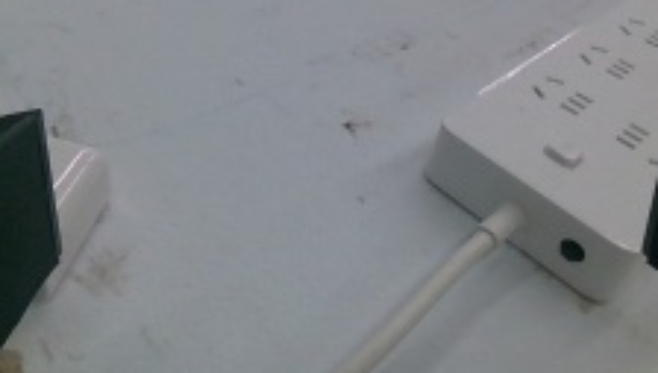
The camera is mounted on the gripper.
Along the camera's viewing axis, the point at (412, 271) is 9.4 inches out.
distance from the point at (512, 177) to the point at (430, 368) is roughly 3.0 inches
The distance from the camera to the point at (512, 177) comes out to 9.4 inches.
The point at (110, 295) sits 8.4 inches from the camera.
Measured from the camera, the point at (547, 230) is 9.3 inches away.
The straight-line distance between the point at (242, 39) and the point at (533, 189) is 6.7 inches.
The camera sees the point at (430, 368) at a depth of 8.4 inches.
